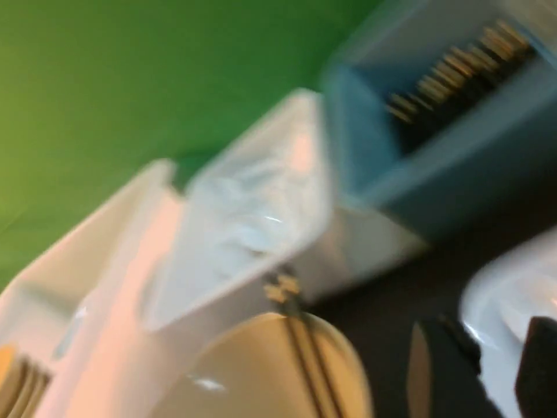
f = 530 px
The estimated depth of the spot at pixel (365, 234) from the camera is 50.5 cm.
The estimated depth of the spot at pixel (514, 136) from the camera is 34.7 cm.
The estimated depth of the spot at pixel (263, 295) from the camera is 48.4 cm.
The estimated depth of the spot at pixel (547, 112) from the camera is 33.4 cm.
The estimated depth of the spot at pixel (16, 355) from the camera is 53.8 cm.
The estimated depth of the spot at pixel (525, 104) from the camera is 33.7 cm.
